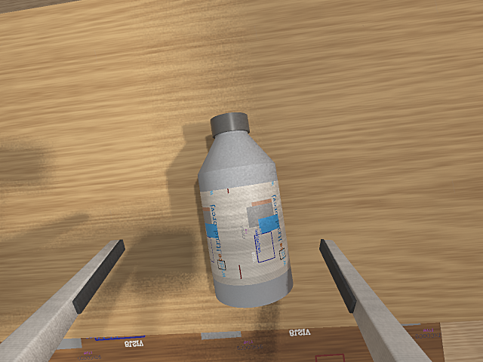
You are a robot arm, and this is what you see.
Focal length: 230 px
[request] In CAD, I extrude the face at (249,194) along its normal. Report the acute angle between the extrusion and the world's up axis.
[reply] 16°
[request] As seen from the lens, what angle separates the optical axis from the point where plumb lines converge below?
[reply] 4°
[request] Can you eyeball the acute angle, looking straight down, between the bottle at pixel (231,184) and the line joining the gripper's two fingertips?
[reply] 81°
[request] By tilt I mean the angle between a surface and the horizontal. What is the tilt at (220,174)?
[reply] 16°
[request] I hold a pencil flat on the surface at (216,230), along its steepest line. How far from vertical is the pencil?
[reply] 54°
